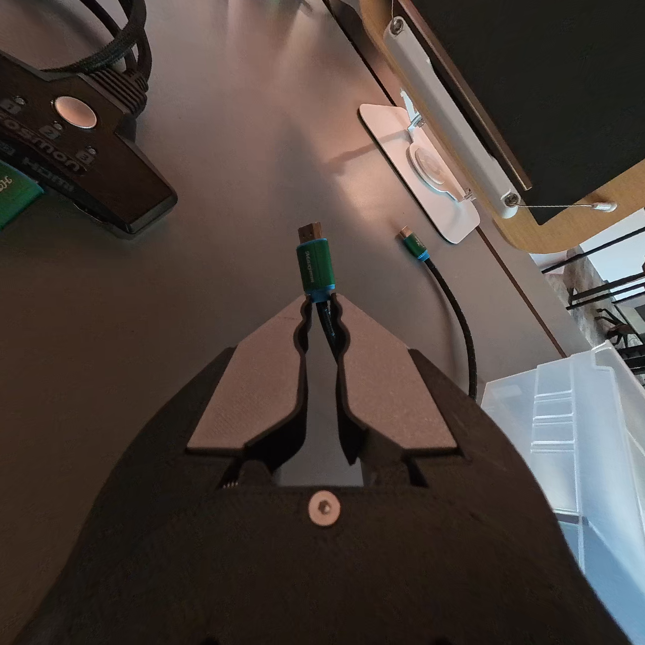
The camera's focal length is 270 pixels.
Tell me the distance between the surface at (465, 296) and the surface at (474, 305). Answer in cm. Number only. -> 1.7
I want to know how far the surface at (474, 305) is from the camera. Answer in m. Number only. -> 0.338
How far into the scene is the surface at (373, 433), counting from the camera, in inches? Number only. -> 2.6
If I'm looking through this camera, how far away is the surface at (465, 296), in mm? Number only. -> 336
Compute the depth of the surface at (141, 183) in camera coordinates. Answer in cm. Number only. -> 14.0
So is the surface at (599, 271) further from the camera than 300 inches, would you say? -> No.
